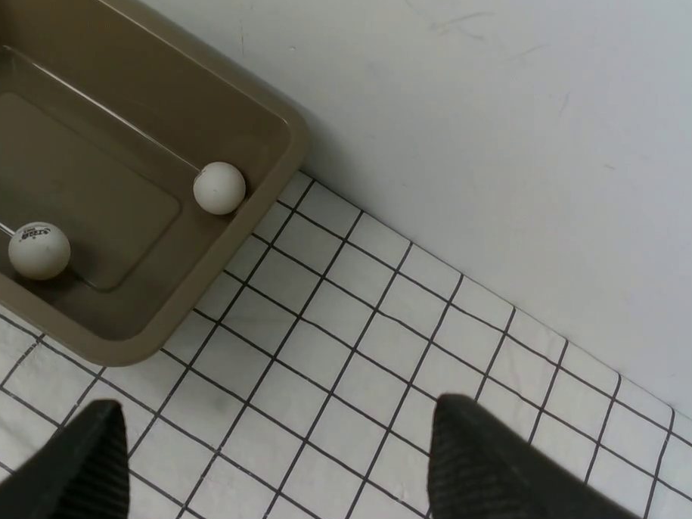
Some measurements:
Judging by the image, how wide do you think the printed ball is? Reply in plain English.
Width-wise, the printed ball comes in at 4.1 cm.

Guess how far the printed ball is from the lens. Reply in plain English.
Along the camera's viewing axis, the printed ball is 46.3 cm out.

